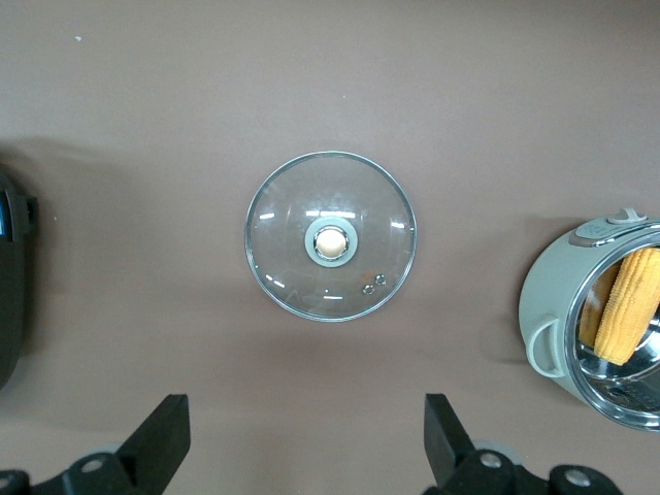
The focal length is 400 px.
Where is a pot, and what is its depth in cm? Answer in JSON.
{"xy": [546, 309], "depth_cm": 49.3}
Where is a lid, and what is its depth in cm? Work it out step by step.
Pixel: (331, 237)
Opposite edges: (245, 236), (416, 236)
Size in pixels = 416 - 245 = 171 px
True size ~ 24.0 cm
Depth = focal length * true size / size in pixels = 400 * 24.0 / 171 = 56.1 cm
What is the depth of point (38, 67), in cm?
53.4
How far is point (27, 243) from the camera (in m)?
0.565
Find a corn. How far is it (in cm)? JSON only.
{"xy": [622, 305], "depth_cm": 52.8}
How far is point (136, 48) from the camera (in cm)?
53.2
